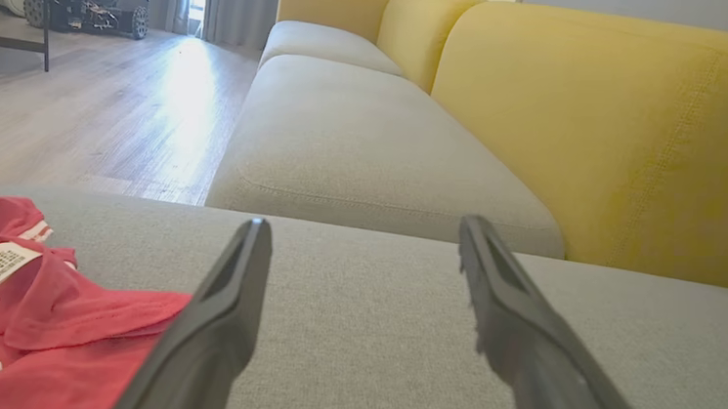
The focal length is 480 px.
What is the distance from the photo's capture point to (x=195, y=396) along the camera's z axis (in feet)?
0.221

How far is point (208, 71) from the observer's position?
102.51 inches

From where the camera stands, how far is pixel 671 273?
74.5cm

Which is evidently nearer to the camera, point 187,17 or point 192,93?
point 192,93

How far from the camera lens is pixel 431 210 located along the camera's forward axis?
71.0 cm

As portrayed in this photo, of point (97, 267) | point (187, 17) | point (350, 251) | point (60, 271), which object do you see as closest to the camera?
point (60, 271)

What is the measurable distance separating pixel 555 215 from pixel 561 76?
0.282 metres

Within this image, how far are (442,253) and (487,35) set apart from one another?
99.4 cm

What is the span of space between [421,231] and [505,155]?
46.1 centimetres

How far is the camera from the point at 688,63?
0.663m

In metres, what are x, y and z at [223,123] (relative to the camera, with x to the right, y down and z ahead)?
(-0.560, -0.323, 1.890)

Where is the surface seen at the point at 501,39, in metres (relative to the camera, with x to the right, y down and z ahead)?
(0.354, -0.425, 1.216)

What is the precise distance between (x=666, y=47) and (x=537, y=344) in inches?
31.98

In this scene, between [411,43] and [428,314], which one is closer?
[428,314]

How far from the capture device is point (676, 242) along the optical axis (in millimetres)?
722

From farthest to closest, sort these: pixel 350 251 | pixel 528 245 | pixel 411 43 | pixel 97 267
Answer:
pixel 411 43, pixel 528 245, pixel 350 251, pixel 97 267

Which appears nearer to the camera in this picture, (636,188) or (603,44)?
(636,188)

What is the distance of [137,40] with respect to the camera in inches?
115.20

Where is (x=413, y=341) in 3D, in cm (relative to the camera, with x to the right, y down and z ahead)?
(3.6, 10.0, 35.1)

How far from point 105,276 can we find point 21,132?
136.2cm

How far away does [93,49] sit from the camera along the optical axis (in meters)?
2.497

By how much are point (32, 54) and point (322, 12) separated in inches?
59.58

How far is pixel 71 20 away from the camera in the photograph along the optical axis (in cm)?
276.7
